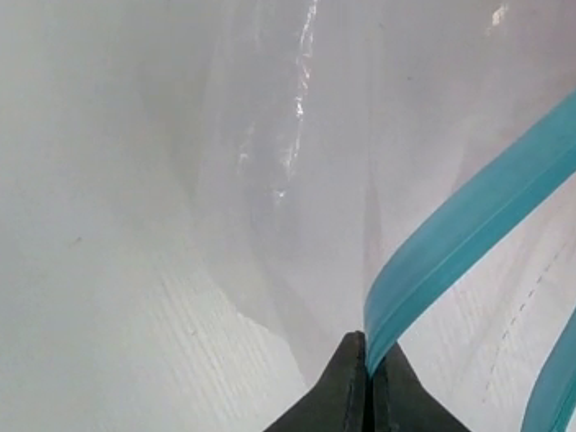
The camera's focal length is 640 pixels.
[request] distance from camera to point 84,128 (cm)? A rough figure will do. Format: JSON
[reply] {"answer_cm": 34}
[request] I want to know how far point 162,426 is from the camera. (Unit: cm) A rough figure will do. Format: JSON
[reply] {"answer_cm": 35}
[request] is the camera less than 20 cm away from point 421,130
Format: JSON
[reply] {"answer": false}
